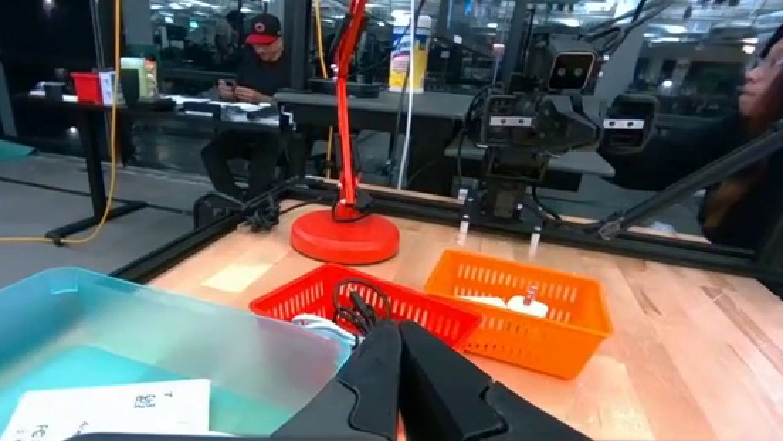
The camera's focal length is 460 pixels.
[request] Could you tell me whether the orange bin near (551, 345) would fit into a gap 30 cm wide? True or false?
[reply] True.
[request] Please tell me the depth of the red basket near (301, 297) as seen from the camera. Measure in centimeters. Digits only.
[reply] 40.6
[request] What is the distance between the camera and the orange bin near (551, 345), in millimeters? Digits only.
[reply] 374
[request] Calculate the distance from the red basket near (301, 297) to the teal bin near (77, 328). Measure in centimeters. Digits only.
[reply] 18.9
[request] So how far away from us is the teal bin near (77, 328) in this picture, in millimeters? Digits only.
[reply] 381
